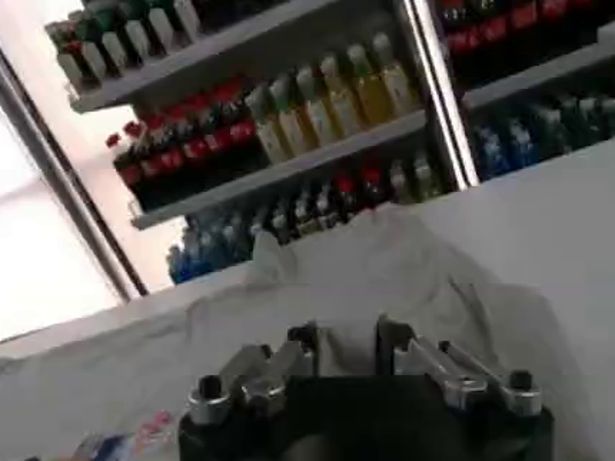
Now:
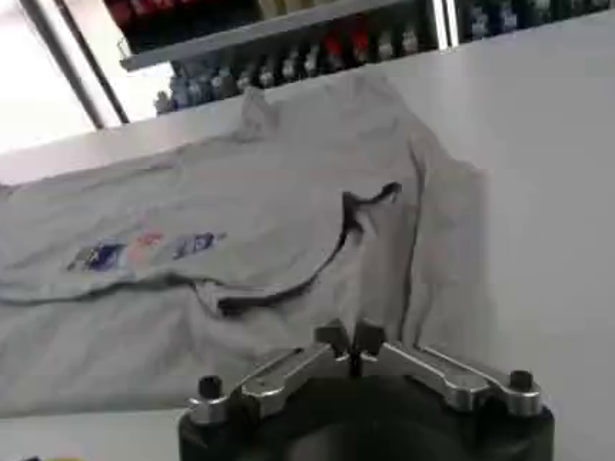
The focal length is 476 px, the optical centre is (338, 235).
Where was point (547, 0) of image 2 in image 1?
[556, 113]
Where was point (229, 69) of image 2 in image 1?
[241, 216]
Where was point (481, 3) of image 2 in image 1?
[488, 123]
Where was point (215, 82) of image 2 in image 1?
[227, 231]
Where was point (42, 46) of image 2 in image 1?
[62, 212]
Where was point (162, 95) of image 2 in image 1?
[174, 249]
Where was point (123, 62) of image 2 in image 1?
[135, 221]
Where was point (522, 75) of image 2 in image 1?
[591, 209]
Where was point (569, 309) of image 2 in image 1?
out of view
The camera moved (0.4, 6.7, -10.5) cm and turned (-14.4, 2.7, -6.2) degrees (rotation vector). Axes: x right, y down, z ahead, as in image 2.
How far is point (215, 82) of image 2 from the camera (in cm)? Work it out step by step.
Same point in image 1: (227, 231)
Lens distortion: small
Without the rotation = (227, 231) rotated by (14.4, -2.7, 6.2) degrees = (206, 94)
Parallax in y = 94 − 82 = 12 px
Pixels from centre = 94 − 235 = -141 px
Depth = (focal length × move down − pixels from centre × move ahead) ÷ parallax = (476 × 6.7 − (-141) × (-10.5)) ÷ 12 = (3189.2 − 1480.5) ÷ 12 = 1708.7 ÷ 12 = 142.4 cm
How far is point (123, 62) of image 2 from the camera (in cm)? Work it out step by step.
Same point in image 1: (135, 221)
Lens distortion: small
Without the rotation = (135, 221) rotated by (14.4, -2.7, 6.2) degrees = (107, 71)
Parallax in x = 107 − 123 = -16 px
Pixels from centre = 107 − 338 = -231 px
Depth = (focal length × move right − pixels from centre × move ahead) ÷ parallax = (476 × 0.4 − (-231) × (-10.5)) ÷ (-16) = (190.4 − 2425.5) ÷ (-16) = -2235.1 ÷ (-16) = 139.7 cm
